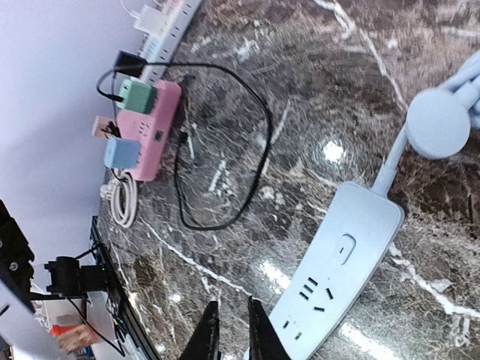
Would the lens need a longer focus distance for the socket strip @ (157, 50) than for the white power strip @ (362, 221)?
yes
To tap the socket strip @ (157, 50) on the edge farthest from the gripper, which edge should the gripper aim for, right or left as seen by the camera?
left
If this were one lens of a stereo pair, which would show the smaller disparity between left and right images: the socket strip @ (157, 50) or the white power strip @ (362, 221)?
the socket strip
Suppose a hand presses on the camera-view right side of the white power strip @ (362, 221) and shoves it sideways; will the white power strip @ (362, 221) go toward the gripper or away from the gripper?
toward the gripper
If a robot wrongly reported which side of the white power strip @ (362, 221) the socket strip @ (157, 50) is on, what did it report, right or left?
right
